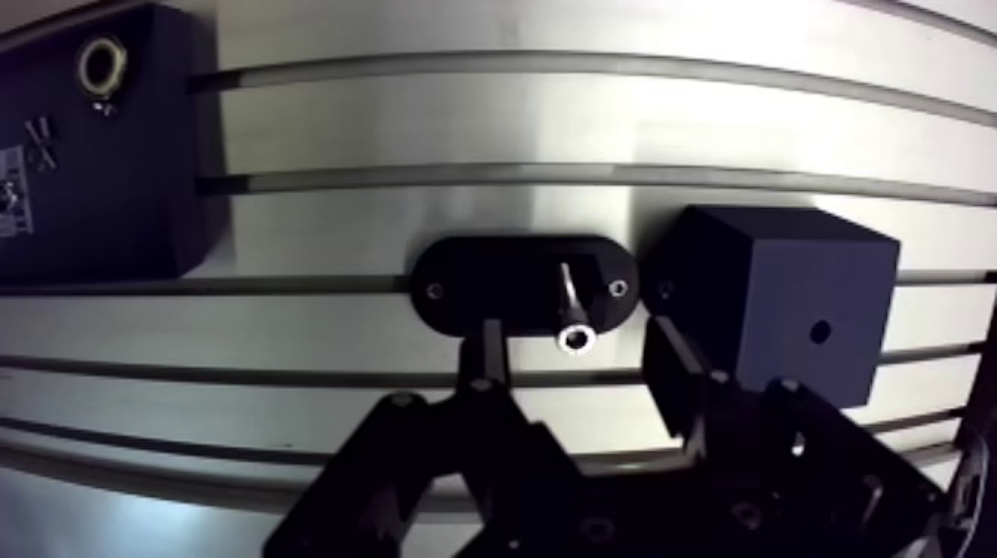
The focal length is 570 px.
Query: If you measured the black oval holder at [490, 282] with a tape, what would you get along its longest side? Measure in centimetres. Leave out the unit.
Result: 10.3
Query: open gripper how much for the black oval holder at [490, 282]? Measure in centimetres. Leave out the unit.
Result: 4.4
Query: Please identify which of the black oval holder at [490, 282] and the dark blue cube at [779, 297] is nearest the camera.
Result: dark blue cube
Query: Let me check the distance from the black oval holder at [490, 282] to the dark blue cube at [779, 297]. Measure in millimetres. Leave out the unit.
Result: 121
